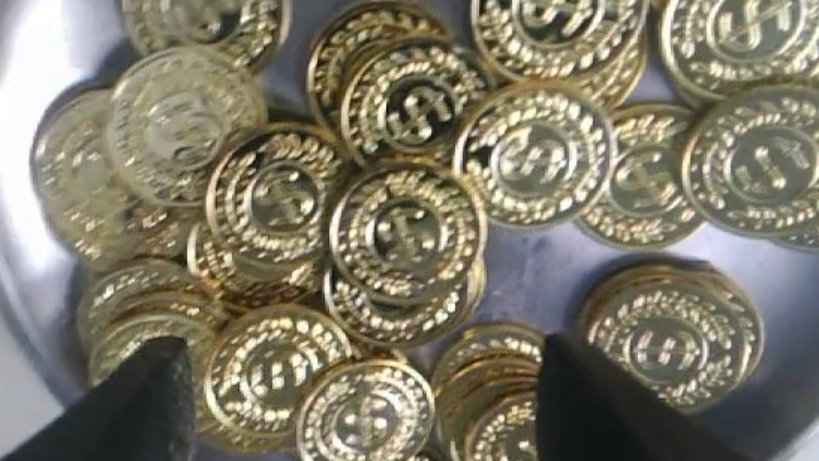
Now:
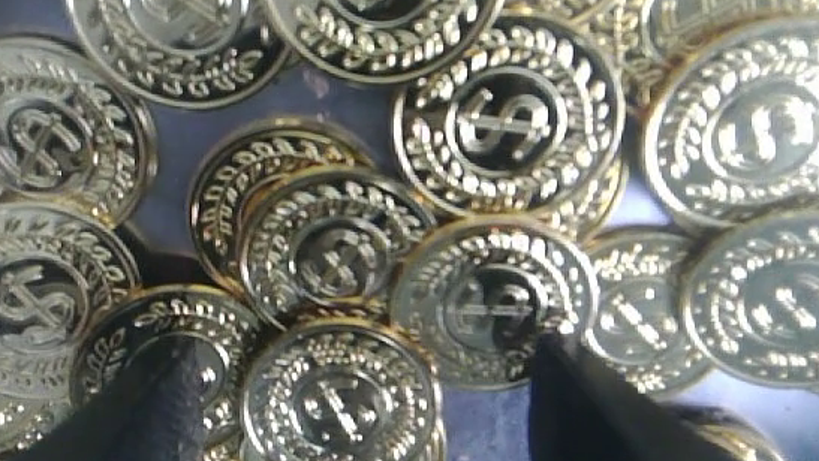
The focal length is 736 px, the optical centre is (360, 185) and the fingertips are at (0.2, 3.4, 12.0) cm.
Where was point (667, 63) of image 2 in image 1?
out of view
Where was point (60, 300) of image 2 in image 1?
[204, 129]
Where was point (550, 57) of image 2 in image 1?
out of view
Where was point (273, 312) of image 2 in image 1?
[362, 152]
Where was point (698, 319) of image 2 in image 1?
[693, 177]
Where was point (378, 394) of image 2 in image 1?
[437, 224]
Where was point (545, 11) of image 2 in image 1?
out of view
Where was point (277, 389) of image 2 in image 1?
[359, 214]
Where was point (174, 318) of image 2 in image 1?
[286, 150]
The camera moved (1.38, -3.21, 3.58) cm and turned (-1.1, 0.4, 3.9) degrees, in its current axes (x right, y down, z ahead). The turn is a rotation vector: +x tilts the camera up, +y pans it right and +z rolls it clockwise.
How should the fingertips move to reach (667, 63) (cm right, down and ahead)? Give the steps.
In image 1: out of view, so can't triangulate
Depth ≈ 10.9 cm
Right of the camera = (x - centre x) · depth / focal length = (667 - 360) · 10.9 / 736 = 4.5 cm
Down from the camera = (y - centre y) · depth / focal length = (63 - 185) · 10.9 / 736 = -1.8 cm
Offset = (right, down, depth) - fingertips = (4.5, -1.8, 10.9) - (0.2, 3.4, 12.0) = (4.3, -5.2, -1.1) cm
Is that point where the fingertips would close? no
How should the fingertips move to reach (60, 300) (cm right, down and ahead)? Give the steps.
In image 1: (204, 129)
Lens distortion: small
Without the rotation = (204, 129) rotated by (1.1, -0.4, -3.9) degrees = (194, 126)
Disparity in y = 126 - 300 = -174 px
Pixels from centre = 126 - 185 = -59 px
Depth = (focal length · move down - pixels from centre · move ahead) / disparity = (736 · (-3.21) - (-59) · 3.58) / (-174) = (-2362.56 - (-211.22)) / (-174) = -2151.34 / (-174) = 12.4 cm
Right of the camera = (x - centre x) · depth / focal length = (60 - 360) · 12.4 / 736 = -5.1 cm
Down from the camera = (y - centre y) · depth / focal length = (300 - 185) · 12.4 / 736 = 1.9 cm
Offset = (right, down, depth) - fingertips = (-5.1, 1.9, 12.4) - (0.2, 3.4, 12.0) = (-5.3, -1.5, 0.4) cm
Is that point where the fingertips would close? no
